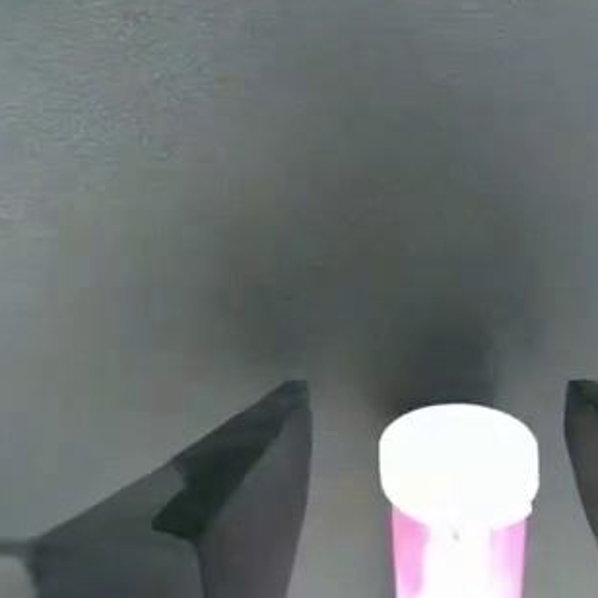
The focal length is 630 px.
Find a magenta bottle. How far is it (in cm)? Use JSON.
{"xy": [457, 527], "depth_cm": 9.4}
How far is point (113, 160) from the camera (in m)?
0.10
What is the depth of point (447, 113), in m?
0.10
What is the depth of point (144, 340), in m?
0.11
